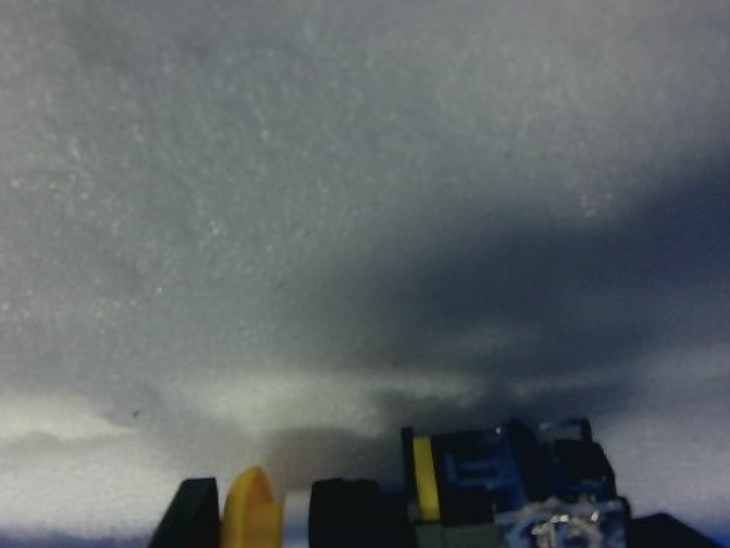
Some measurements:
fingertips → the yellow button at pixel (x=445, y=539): 3.3 centimetres
